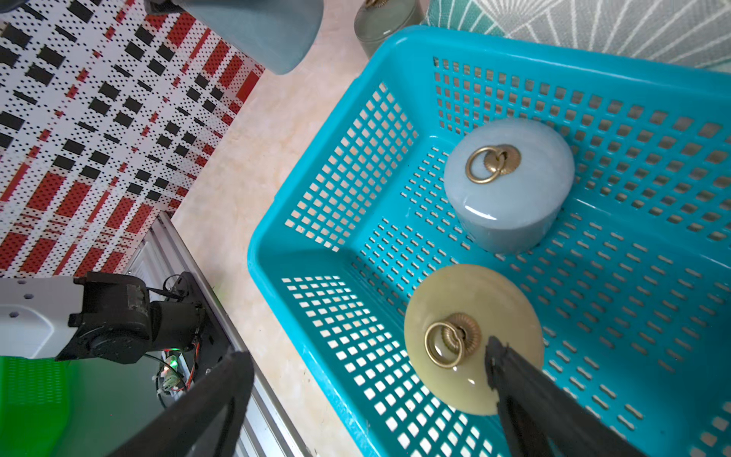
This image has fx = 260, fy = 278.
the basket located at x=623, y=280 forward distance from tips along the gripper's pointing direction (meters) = 0.099
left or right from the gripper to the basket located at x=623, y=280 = right
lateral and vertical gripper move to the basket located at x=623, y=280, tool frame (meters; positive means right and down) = (0.198, 0.036)
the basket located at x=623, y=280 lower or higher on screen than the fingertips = higher
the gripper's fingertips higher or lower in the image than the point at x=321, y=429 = higher
